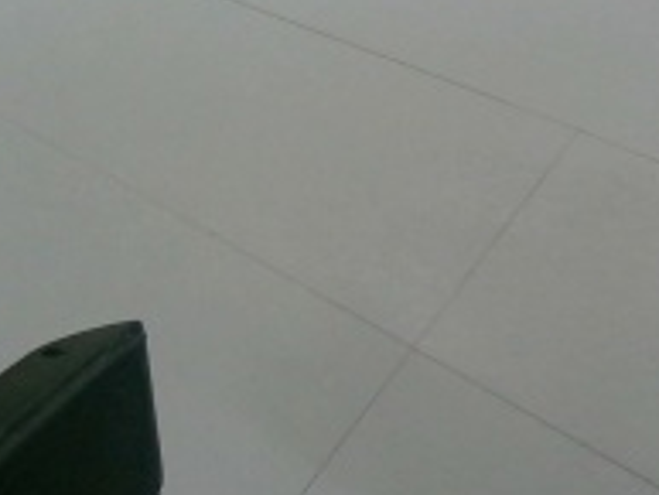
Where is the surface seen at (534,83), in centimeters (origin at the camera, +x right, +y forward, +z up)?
(7.1, 25.5, 5.7)

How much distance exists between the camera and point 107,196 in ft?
0.902

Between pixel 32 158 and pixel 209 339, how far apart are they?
0.116 meters

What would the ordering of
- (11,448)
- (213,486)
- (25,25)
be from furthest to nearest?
(25,25) > (213,486) > (11,448)

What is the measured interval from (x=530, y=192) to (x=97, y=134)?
0.164 metres

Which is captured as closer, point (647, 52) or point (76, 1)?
point (647, 52)

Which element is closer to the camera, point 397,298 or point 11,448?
point 11,448

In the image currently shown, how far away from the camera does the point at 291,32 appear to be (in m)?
0.303

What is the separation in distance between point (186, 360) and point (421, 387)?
7.2 cm

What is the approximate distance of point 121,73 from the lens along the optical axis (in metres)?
0.314

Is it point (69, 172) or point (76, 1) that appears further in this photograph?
point (76, 1)

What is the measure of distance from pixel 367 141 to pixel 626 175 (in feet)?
0.287

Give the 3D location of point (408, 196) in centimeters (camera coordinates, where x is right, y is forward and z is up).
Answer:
(2.6, 24.0, 1.6)

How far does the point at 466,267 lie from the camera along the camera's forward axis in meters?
0.219

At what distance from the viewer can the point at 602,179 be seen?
0.224 metres

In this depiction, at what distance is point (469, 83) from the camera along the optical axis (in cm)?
26.3

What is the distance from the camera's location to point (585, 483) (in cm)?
17.2

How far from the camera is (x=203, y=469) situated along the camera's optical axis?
0.670ft

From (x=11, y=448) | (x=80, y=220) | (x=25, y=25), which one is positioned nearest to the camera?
(x=11, y=448)

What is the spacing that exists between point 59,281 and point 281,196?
0.077 metres

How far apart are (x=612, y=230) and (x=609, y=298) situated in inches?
0.94

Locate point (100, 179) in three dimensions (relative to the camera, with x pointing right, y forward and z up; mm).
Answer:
(-79, 281, 23)

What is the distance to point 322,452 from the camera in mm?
197
